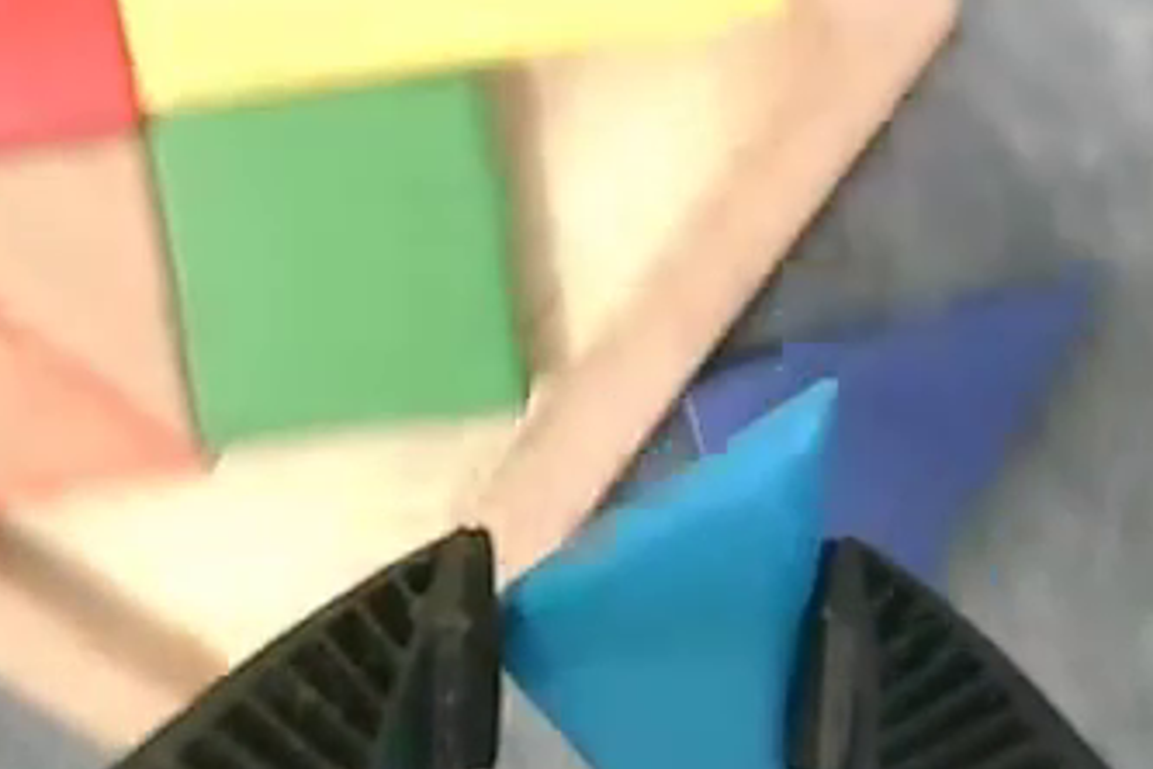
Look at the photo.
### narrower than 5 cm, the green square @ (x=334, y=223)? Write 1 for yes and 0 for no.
1

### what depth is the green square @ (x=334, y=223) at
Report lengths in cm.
16.6

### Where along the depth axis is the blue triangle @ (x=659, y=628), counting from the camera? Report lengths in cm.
12.1

